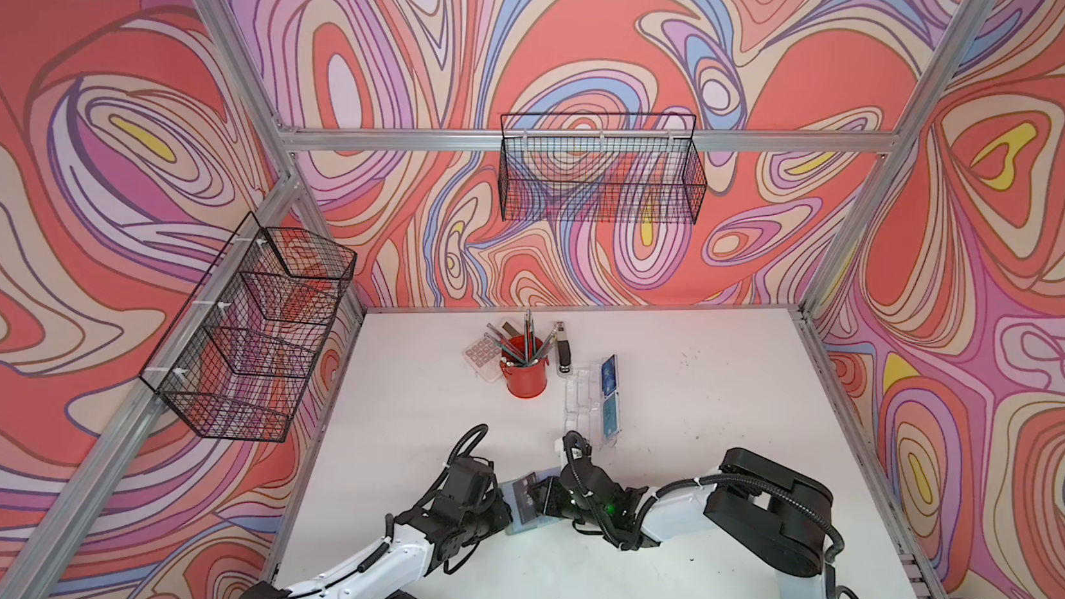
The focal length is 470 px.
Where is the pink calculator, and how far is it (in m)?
(484, 353), 1.124 m
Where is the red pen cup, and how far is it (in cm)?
(524, 361), 104.2 cm
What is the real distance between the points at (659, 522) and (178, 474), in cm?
69.6
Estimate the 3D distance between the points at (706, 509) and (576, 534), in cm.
32.5
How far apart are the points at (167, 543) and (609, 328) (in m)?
0.940
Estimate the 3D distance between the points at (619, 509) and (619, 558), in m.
0.165
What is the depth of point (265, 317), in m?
0.835
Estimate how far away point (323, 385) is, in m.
1.105
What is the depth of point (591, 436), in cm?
94.0
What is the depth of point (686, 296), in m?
1.275
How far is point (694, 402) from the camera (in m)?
1.058
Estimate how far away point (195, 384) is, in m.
0.675
